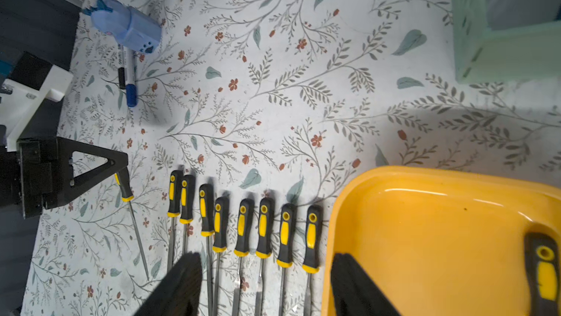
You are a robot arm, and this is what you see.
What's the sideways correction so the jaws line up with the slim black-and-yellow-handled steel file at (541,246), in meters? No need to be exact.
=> right: 0.20 meters
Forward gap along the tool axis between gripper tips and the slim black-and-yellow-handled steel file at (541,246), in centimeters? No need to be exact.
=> approximately 6 centimeters
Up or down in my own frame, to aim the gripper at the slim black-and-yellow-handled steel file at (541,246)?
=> down
